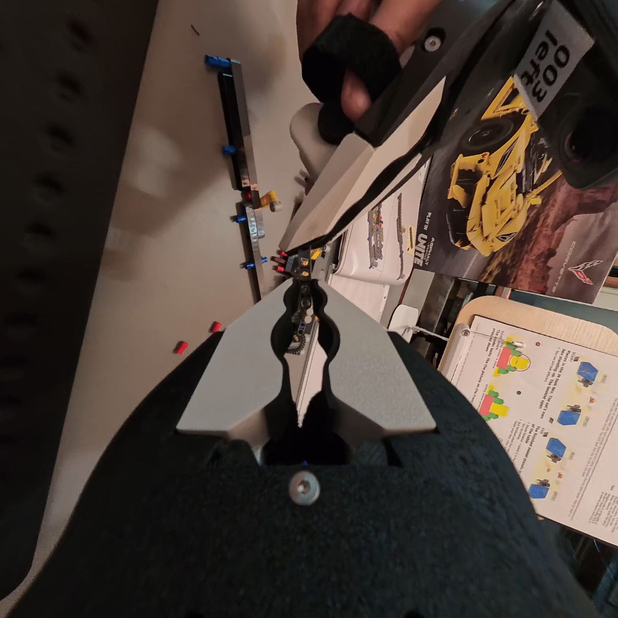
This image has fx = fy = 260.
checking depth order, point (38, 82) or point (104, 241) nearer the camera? Point (38, 82)
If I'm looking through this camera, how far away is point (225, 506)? 1.9 inches
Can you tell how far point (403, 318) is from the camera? 23.0 inches
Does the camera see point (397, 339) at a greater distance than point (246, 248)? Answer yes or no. No
